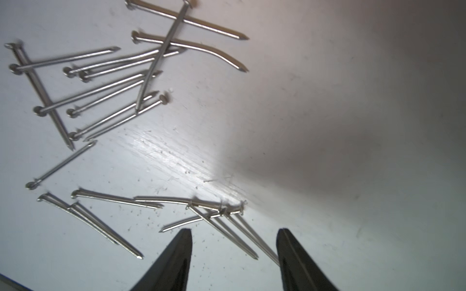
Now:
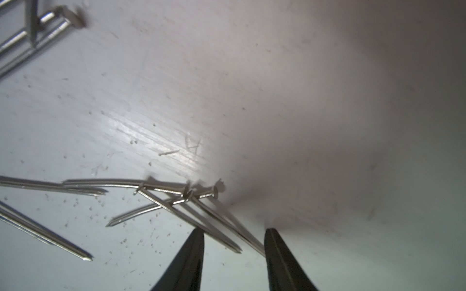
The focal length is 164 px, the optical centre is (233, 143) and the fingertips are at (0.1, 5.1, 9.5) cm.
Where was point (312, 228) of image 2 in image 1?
[314, 242]
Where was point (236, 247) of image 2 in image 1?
[254, 254]
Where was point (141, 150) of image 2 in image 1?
[191, 178]
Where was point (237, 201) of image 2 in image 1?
[257, 218]
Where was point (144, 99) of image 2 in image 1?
[198, 145]
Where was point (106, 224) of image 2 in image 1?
[159, 231]
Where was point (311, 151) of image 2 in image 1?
[310, 183]
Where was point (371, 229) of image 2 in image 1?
[361, 245]
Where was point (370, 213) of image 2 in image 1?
[358, 230]
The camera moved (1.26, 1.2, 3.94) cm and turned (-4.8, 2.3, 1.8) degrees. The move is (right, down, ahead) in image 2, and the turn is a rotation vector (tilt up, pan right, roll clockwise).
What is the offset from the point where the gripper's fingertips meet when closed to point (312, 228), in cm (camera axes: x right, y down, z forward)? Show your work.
Same point in image 1: (314, 242)
Lens distortion: small
With the camera's turn undone = (314, 242) rotated by (4.8, -2.3, -1.8) degrees = (305, 220)
Disparity in y = 220 - 228 = -8 px, too small to triangulate
Depth by eye ≈ 10.3 cm
Right of the camera ≈ 5.0 cm
Down from the camera ≈ 5.0 cm
From the fingertips = (right, down, depth) - fingertips = (5.0, 5.0, 10.3) - (0.1, 5.1, 9.5) = (4.9, -0.1, 0.8) cm
Would closing now pinch that exact spot? maybe
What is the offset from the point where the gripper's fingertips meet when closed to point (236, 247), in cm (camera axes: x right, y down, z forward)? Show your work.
Same point in image 1: (254, 254)
Lens distortion: small
With the camera's turn undone = (254, 254) rotated by (4.8, -2.3, -1.8) degrees = (250, 234)
Disparity in x = 250 - 236 = 14 px
Pixels from centre = 250 - 233 = 17 px
Depth = (focal length × move right - pixels from centre × move ahead) / disparity = (164 × 1.26 - 17 × 3.94) / 14 = (206.64 - 66.98) / 14 = 139.66 / 14 = 10.0 cm
Right of the camera ≈ 0.2 cm
Down from the camera ≈ 5.9 cm
From the fingertips = (right, down, depth) - fingertips = (0.2, 5.9, 10.0) - (0.1, 5.1, 9.5) = (0.1, 0.8, 0.5) cm
Would closing now pinch that exact spot? yes
